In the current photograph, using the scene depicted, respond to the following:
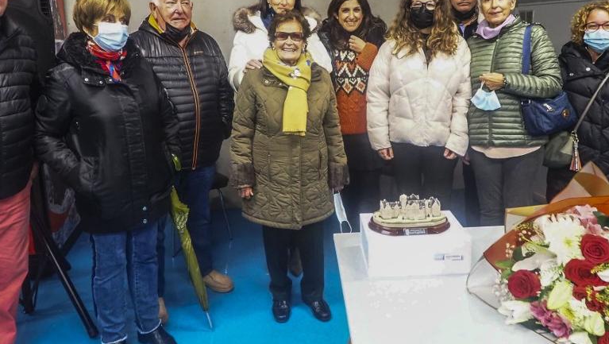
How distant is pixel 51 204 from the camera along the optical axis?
9.91ft

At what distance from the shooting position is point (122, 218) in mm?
1999

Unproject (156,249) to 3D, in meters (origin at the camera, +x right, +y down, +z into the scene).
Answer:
(-0.63, 0.33, 2.28)

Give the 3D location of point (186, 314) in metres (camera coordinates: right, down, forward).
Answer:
(-0.57, 0.69, 2.61)

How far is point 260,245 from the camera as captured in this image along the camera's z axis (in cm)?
345

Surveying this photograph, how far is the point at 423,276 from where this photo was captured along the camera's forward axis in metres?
1.56

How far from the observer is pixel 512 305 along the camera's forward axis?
1.30 metres

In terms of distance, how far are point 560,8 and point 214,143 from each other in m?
2.47

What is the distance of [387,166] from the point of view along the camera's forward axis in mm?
3115

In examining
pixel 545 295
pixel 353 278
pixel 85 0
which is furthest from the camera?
pixel 85 0

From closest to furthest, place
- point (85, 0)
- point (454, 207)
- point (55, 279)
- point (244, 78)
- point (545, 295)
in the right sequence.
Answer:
point (545, 295) < point (85, 0) < point (244, 78) < point (55, 279) < point (454, 207)

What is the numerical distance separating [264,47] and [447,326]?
5.59 feet

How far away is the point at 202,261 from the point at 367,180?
978 mm

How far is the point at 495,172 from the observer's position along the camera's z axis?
8.37ft

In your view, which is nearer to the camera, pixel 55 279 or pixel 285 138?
pixel 285 138

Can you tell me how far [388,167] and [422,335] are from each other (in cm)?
190

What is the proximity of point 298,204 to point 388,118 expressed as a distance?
2.24 ft

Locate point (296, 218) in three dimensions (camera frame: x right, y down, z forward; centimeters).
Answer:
(-3, 20, 230)

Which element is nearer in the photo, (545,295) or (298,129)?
(545,295)

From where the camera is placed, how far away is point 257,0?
3846 millimetres

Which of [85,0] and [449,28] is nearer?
[85,0]

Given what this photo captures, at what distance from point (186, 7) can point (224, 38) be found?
1.54 metres

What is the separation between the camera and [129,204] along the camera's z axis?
78.4 inches
